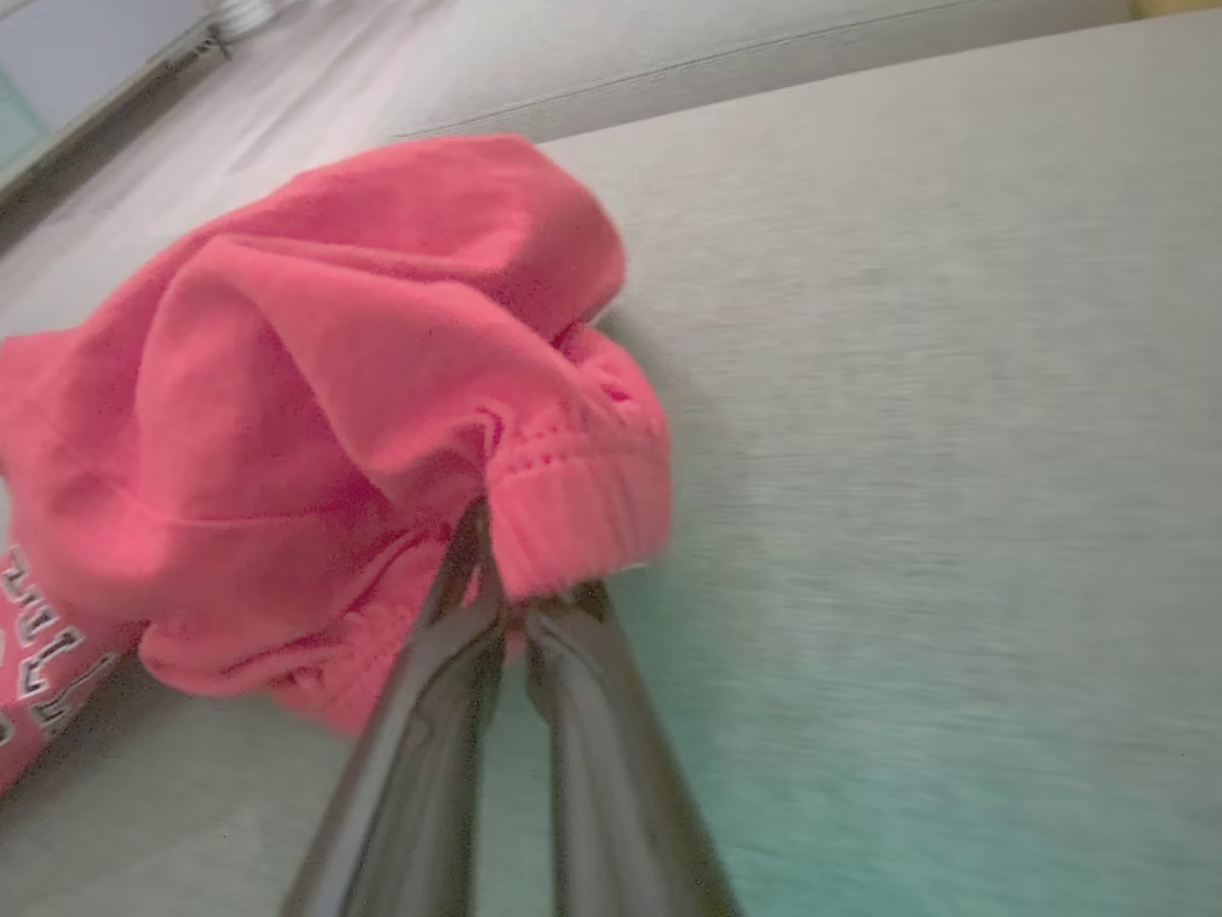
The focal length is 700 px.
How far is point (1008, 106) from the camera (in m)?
0.242
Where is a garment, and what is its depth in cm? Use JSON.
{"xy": [340, 372], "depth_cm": 12.1}
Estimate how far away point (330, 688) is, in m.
0.147
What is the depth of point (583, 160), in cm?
33.0
